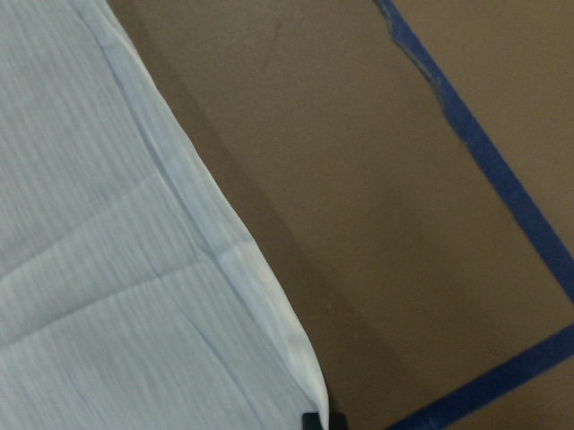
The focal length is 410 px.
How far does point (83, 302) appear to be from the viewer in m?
0.180

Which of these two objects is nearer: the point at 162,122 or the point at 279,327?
the point at 279,327

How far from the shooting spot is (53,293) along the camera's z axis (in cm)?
18.2

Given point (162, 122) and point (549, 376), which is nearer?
point (549, 376)

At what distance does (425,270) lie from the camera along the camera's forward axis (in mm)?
166

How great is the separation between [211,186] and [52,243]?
76mm

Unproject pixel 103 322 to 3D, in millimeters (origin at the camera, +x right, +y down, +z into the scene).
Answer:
(-79, 47, 178)

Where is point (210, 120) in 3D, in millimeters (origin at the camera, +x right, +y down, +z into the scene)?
(-35, -42, 186)

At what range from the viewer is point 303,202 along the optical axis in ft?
0.578

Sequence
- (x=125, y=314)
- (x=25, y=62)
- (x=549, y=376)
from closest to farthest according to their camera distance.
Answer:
(x=549, y=376) < (x=125, y=314) < (x=25, y=62)

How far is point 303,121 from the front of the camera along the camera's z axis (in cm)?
18.1

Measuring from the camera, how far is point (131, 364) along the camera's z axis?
0.174 meters

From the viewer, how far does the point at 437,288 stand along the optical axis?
165 millimetres

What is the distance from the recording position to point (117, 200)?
0.185 m

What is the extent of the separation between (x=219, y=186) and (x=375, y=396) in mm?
107

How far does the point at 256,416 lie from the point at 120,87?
15.6 cm

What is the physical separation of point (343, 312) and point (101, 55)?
0.162 m

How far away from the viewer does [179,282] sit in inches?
6.90

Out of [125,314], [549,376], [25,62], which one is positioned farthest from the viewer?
[25,62]

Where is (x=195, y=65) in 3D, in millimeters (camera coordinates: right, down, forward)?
(-43, -68, 191)

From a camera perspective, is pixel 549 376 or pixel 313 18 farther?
pixel 313 18

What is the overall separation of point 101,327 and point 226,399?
0.203ft
